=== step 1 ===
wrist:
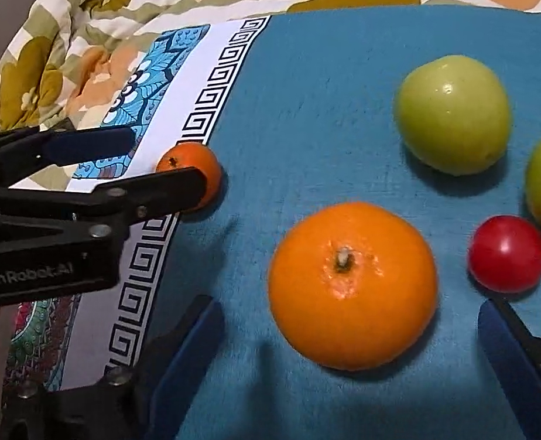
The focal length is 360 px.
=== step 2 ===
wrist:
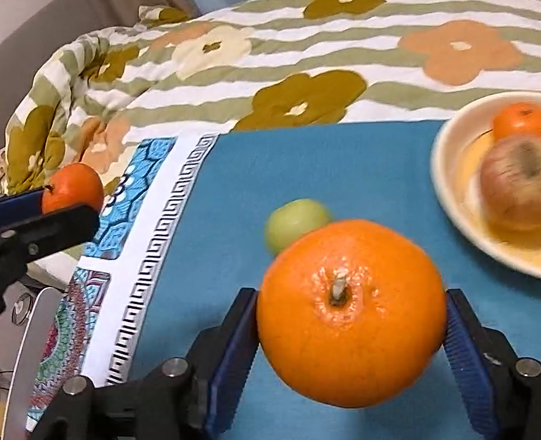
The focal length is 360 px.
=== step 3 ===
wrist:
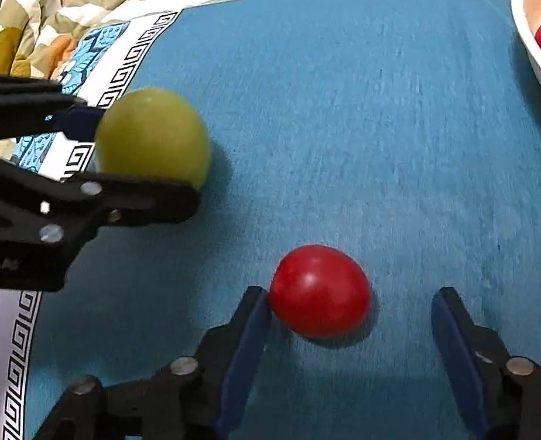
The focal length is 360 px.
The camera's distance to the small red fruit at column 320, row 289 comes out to 4in.
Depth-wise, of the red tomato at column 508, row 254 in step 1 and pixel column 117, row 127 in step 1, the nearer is the red tomato at column 508, row 254 in step 1.
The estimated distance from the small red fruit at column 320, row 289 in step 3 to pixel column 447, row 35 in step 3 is 7in.
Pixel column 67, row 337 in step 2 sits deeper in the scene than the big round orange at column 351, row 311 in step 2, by 9in.
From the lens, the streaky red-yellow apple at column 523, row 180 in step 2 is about 7in away.
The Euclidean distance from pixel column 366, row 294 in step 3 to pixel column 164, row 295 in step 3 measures 4in.
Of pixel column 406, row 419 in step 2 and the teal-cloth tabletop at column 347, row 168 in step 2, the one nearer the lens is pixel column 406, row 419 in step 2.
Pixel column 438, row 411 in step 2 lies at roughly 7in from the camera.
